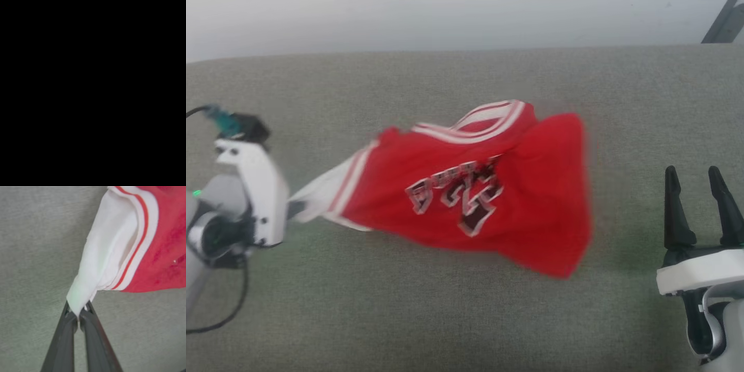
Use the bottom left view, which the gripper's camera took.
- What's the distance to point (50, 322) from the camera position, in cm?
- Close to 17.1 cm.
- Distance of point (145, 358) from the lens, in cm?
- Somewhere near 22.5 cm.
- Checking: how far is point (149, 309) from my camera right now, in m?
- Its depth is about 0.214 m.
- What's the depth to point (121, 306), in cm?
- I'd say 19.8 cm.
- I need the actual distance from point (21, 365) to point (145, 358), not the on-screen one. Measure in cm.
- Around 19.8 cm, point to point.
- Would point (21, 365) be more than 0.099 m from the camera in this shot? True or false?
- true
